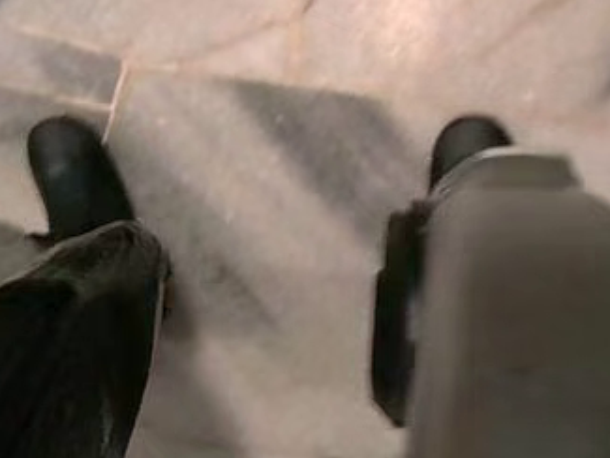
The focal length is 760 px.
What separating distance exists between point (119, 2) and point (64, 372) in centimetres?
58.2

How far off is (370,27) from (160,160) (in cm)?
20.0

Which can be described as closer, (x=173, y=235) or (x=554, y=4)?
(x=554, y=4)

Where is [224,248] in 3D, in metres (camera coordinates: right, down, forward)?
(-0.065, 0.016, 0.631)

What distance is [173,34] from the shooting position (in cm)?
60.2

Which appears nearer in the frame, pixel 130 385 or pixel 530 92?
pixel 130 385

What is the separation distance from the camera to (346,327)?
625 millimetres

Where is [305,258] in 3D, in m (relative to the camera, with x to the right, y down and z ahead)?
(0.001, 0.023, 0.621)

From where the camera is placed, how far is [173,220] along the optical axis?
63.3cm

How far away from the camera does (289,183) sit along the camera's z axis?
2.002 feet

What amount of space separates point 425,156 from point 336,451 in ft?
0.85

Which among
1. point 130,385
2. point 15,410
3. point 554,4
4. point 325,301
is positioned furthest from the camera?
point 325,301

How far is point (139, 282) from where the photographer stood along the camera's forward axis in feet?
0.30

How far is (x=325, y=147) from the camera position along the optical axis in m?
0.60

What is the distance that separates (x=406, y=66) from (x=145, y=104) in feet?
0.69

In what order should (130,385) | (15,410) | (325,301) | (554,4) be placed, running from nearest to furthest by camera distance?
(15,410) < (130,385) < (554,4) < (325,301)

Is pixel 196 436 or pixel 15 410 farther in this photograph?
pixel 196 436

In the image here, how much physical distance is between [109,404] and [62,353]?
0.040 feet

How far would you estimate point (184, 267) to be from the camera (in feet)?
2.10

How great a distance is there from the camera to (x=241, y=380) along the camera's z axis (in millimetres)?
651

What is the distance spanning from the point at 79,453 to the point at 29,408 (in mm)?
10

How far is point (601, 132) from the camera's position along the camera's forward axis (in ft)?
1.84

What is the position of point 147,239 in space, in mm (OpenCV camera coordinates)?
(-21, 1, 105)
